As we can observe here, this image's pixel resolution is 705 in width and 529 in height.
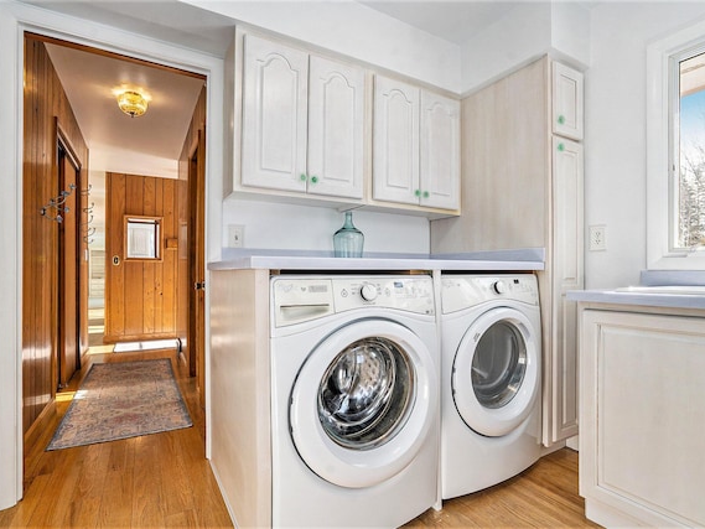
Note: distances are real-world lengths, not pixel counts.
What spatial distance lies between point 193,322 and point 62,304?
3.16 feet

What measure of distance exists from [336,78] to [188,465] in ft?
6.64

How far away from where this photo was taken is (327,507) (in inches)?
50.2

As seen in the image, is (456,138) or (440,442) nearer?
(440,442)

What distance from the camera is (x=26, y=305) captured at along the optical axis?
79.9 inches

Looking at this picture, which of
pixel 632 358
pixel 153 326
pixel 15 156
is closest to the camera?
pixel 632 358

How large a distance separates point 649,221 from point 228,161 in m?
2.00

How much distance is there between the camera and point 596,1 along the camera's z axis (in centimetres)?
203

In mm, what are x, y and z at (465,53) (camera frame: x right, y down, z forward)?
(663, -1236, 2346)

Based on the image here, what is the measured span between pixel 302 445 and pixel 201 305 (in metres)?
1.99

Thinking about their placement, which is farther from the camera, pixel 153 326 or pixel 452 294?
pixel 153 326

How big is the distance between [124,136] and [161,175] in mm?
1495

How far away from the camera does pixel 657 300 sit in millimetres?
1270

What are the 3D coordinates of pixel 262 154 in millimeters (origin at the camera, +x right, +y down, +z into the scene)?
(-410, -500, 1834)

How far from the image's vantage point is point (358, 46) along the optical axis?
2012 mm

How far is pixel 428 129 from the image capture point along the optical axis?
2302mm

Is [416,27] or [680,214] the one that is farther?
[416,27]

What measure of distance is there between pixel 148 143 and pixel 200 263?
86.7 inches

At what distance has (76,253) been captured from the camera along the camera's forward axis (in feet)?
12.2

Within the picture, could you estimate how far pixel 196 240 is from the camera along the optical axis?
3.22 m

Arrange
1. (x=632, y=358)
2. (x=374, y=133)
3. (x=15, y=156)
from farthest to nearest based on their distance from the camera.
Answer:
(x=374, y=133) → (x=15, y=156) → (x=632, y=358)

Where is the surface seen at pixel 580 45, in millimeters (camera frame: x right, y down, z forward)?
(1159, -1114, 2020)

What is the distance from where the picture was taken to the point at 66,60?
2.61 metres
